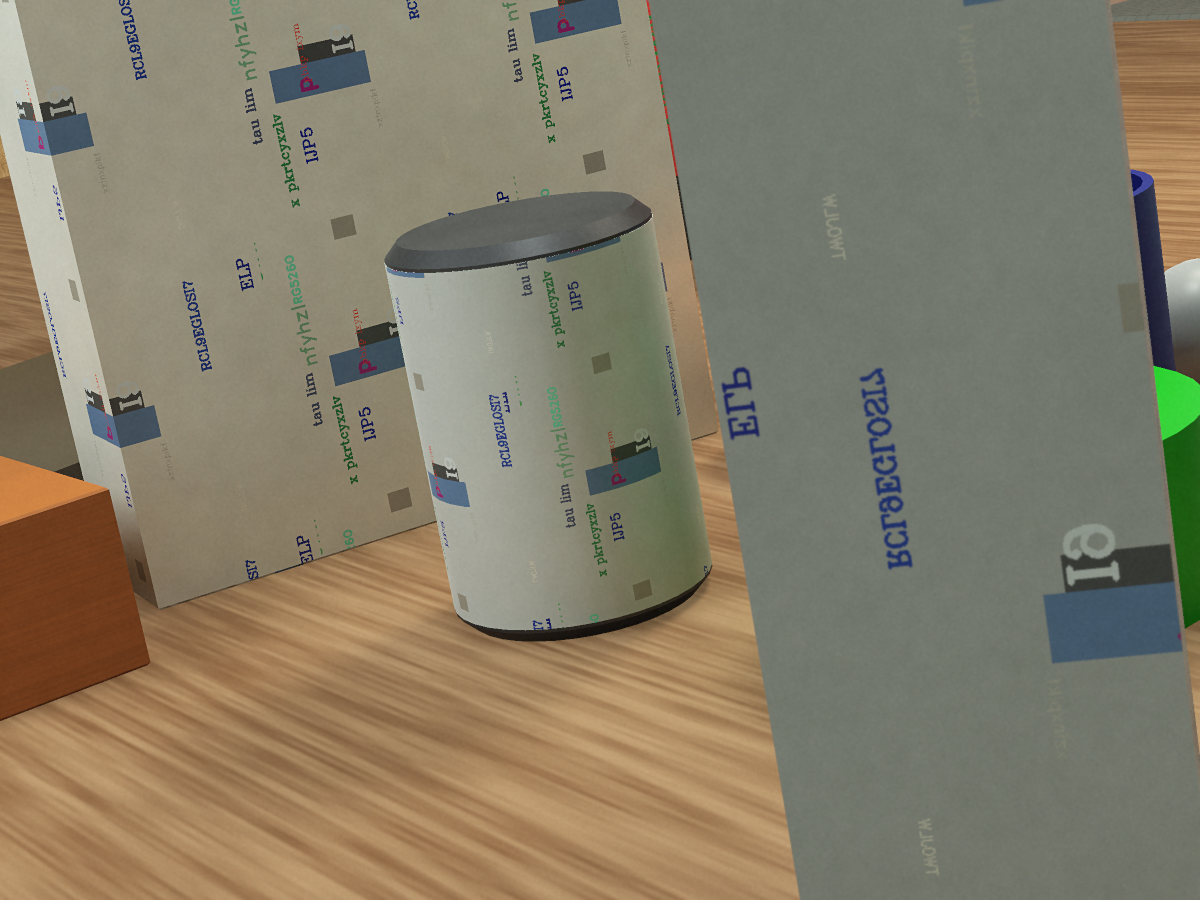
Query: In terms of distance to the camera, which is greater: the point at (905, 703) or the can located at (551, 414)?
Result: the can located at (551, 414)
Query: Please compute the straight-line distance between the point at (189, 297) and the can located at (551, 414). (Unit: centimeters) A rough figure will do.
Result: 15 cm
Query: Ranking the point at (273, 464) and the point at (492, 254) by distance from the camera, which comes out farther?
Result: the point at (273, 464)
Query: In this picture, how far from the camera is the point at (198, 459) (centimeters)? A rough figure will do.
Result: 75 cm
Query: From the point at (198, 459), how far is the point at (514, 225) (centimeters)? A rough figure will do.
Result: 15 cm
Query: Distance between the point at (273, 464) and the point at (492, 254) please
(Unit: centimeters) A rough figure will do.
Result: 16 cm
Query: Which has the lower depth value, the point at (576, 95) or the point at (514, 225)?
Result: the point at (514, 225)
